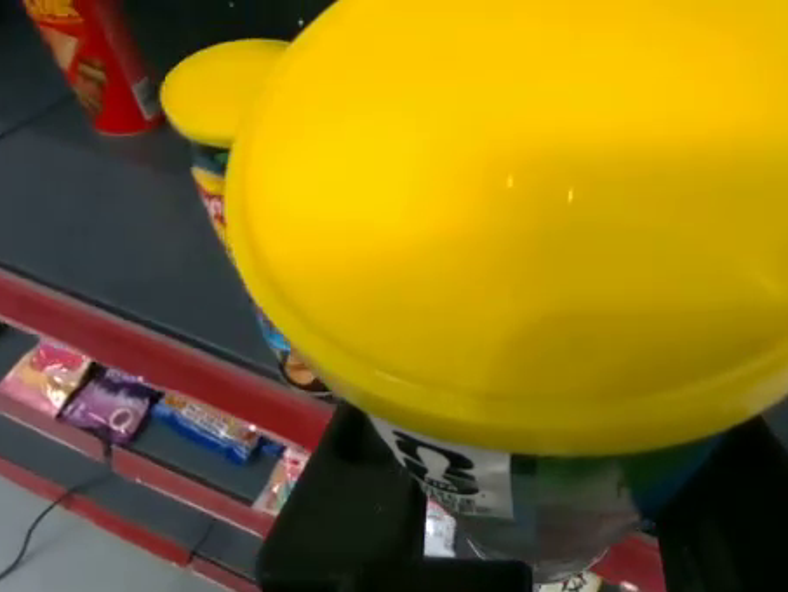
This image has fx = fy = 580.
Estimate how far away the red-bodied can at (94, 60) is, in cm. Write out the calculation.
True span ≈ 5.8 cm
Edge pixels: (65, 75), (131, 42)
Span in the image = √((131 - 65)² + (75 - 42)²) = 74 px
Depth = focal length · true span / span in the image = 580 · 5.8 / 74 = 45.5 cm
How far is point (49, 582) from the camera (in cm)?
110.6
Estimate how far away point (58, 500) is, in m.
1.116
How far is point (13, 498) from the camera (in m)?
1.175
